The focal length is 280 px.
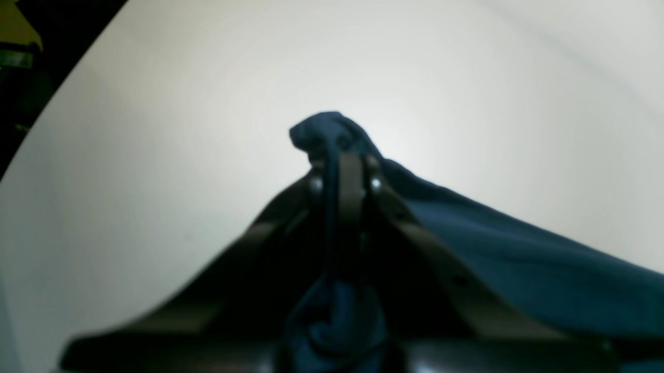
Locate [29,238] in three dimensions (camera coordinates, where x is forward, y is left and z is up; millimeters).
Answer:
(171, 192, -31)

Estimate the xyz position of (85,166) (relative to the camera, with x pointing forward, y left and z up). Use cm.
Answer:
(19.0, 17.2, 1.6)

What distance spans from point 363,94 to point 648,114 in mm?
212

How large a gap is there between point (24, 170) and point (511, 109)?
0.347 m

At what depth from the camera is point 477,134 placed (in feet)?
0.650

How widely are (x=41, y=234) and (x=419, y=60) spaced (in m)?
0.289

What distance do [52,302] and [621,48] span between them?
44.7 cm

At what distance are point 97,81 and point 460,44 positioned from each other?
0.294 metres

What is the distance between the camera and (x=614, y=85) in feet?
0.707

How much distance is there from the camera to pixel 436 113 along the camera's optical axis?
0.675 ft

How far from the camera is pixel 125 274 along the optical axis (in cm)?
16.3

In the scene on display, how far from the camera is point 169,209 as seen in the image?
17.9 cm

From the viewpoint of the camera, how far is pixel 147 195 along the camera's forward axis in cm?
18.2

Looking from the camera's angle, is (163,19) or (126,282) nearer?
(126,282)

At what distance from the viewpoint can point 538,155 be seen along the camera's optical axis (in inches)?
7.54

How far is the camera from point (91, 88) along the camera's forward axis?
0.216 m

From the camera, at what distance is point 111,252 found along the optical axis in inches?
6.62

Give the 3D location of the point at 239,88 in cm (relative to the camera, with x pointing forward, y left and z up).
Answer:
(21.6, 7.5, 7.7)

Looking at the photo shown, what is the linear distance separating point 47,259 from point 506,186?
0.945 feet

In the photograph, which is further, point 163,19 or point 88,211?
point 163,19
